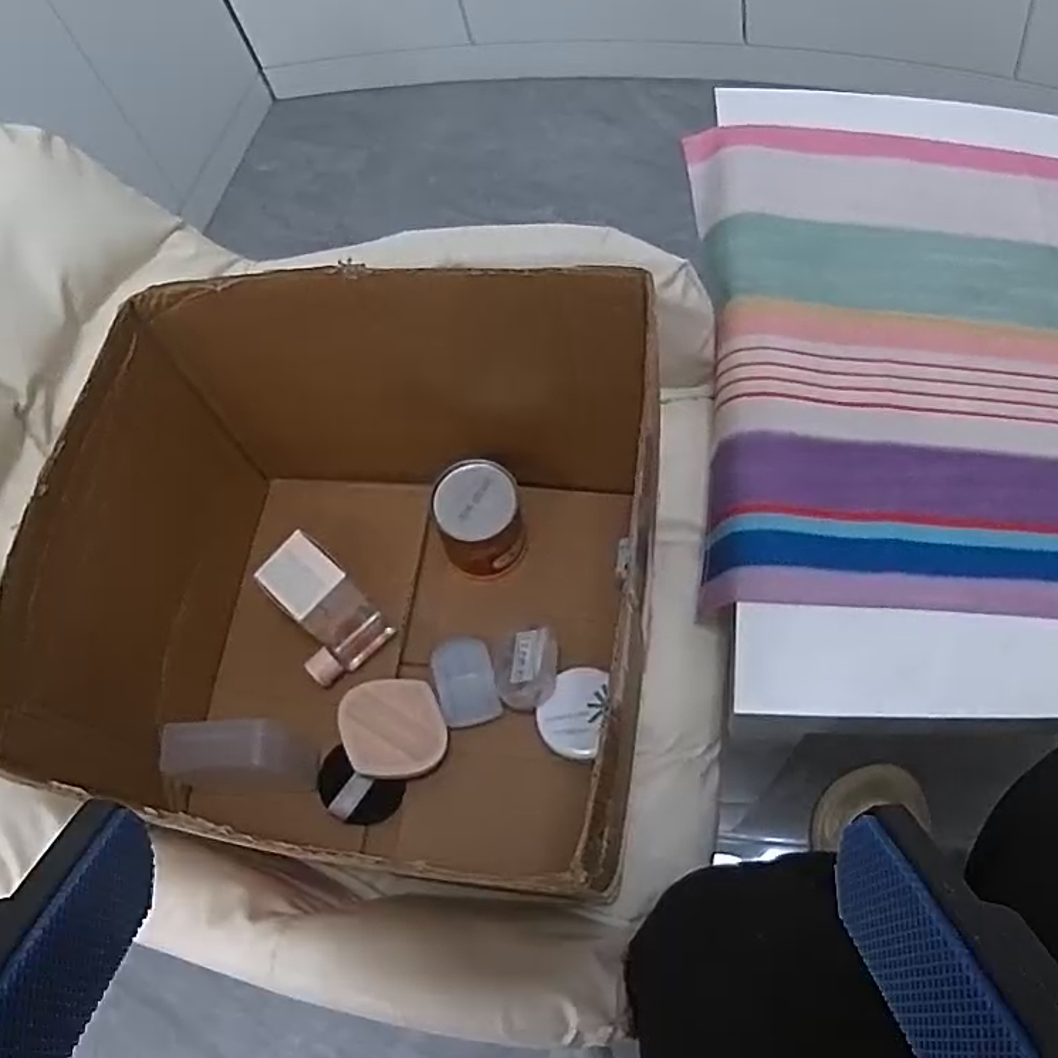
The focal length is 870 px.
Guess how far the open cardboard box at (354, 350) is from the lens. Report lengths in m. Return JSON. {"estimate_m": 0.468}
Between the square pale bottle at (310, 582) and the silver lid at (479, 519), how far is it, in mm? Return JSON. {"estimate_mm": 111}
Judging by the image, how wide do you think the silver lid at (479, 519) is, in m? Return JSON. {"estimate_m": 0.052}
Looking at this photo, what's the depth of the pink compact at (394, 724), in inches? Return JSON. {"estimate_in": 20.0}
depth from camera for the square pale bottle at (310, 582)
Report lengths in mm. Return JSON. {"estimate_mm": 525}
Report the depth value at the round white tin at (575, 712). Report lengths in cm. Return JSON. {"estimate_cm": 50.1}
